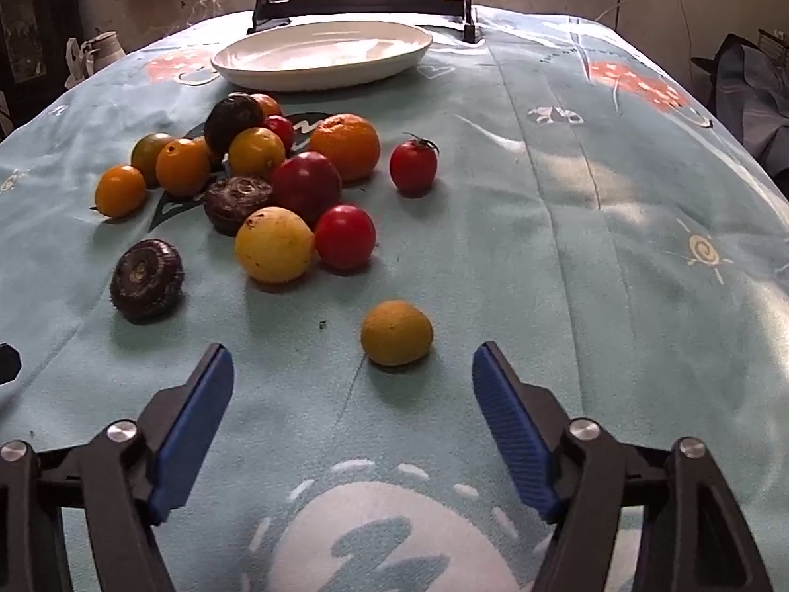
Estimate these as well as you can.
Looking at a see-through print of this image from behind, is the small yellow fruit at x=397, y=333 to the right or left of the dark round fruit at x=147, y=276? left
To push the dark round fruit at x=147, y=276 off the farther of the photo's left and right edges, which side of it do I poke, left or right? left
